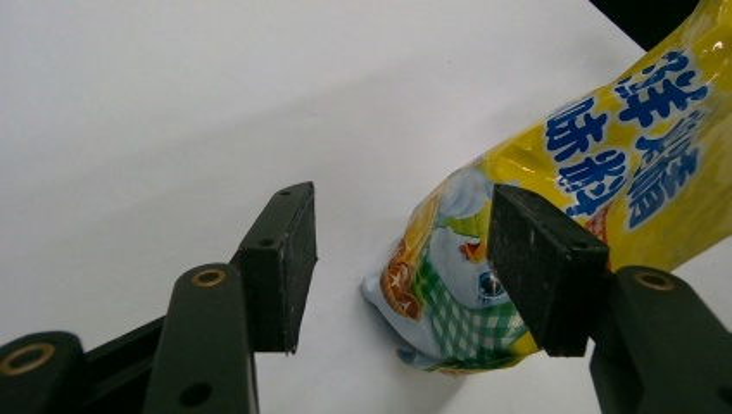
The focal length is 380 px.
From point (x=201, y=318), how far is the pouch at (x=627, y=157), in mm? Approximately 131 mm
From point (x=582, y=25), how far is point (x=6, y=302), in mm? Approximately 606 mm
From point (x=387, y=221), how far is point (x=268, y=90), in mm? Approximately 118 mm
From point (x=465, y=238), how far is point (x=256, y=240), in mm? Approximately 93 mm
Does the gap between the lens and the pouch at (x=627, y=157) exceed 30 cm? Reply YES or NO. NO
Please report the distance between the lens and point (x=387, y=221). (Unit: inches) Approximately 9 in
